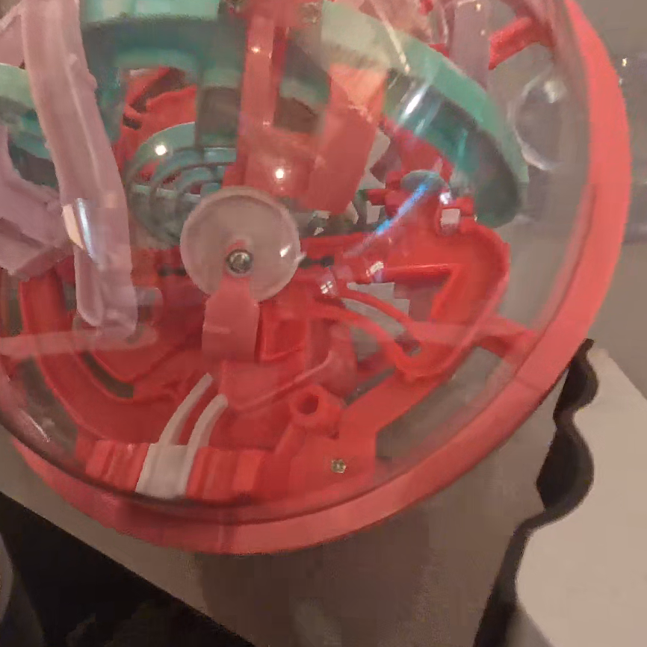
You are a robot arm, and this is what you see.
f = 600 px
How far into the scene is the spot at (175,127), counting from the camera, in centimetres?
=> I'd estimate 9.9cm.
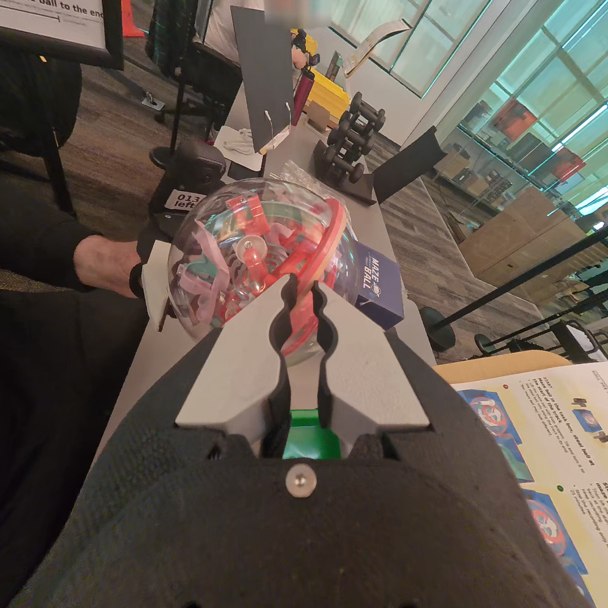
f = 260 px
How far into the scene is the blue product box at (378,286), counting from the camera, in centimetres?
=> I'd estimate 54.4cm.
